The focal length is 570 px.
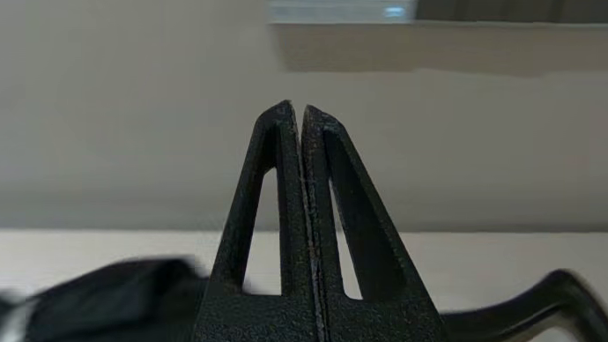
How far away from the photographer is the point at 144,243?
425mm

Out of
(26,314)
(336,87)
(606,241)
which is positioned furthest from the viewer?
(606,241)

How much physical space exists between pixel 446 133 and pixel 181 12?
206 mm

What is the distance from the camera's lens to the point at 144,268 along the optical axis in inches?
13.09

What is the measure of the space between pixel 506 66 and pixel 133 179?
0.915ft

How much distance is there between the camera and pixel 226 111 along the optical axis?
1.303 ft

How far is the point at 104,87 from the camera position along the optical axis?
0.38m

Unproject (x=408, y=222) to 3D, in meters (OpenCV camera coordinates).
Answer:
(0.084, 0.042, 0.483)

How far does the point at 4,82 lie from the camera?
368 millimetres

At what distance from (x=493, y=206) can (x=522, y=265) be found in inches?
2.33

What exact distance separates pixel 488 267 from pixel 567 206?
0.10 metres

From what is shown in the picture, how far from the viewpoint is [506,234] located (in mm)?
457

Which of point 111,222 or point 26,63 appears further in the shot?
point 111,222

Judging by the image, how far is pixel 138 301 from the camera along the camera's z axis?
0.31 m

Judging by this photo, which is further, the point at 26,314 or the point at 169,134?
the point at 169,134

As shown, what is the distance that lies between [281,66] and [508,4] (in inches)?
5.58

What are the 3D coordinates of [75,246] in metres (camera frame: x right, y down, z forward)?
(-0.172, 0.057, 0.419)

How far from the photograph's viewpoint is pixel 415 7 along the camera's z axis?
13.26 inches

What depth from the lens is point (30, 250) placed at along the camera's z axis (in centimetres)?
41.4

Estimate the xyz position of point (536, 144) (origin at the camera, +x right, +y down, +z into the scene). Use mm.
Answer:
(169, -20, 436)

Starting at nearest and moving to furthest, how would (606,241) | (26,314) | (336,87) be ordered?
(26,314) < (336,87) < (606,241)

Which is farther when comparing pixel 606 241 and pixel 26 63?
pixel 606 241

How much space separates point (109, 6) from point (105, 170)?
5.39 inches
